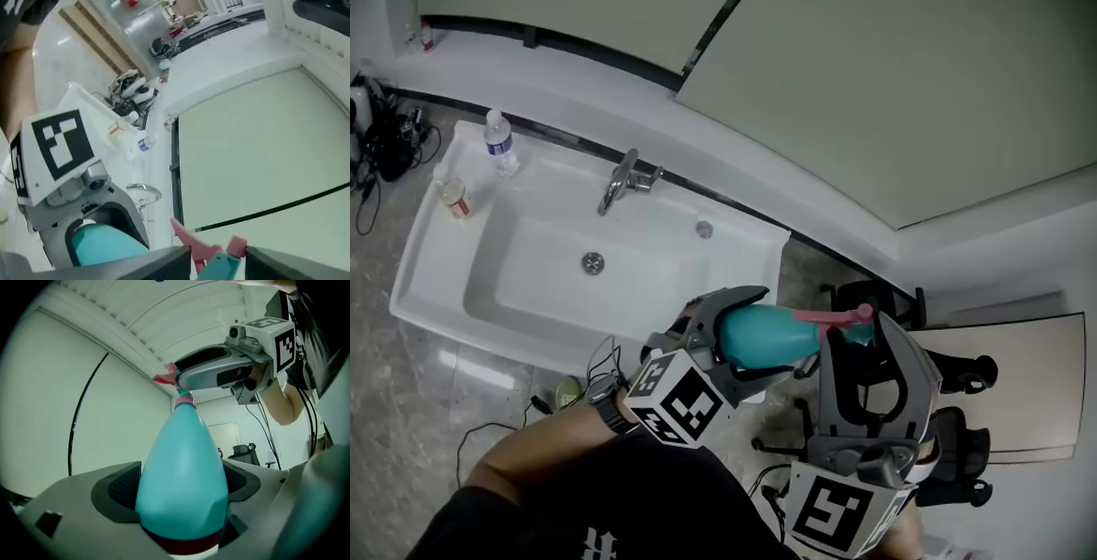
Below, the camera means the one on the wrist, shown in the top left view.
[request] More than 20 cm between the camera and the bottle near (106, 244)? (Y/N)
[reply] N.
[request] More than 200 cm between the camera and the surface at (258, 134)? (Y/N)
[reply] N.
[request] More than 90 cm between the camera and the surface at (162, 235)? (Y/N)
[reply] Y.
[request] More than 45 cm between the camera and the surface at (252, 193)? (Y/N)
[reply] Y.
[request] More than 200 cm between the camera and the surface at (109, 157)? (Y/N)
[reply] N.
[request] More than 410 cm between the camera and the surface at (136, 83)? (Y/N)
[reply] N.
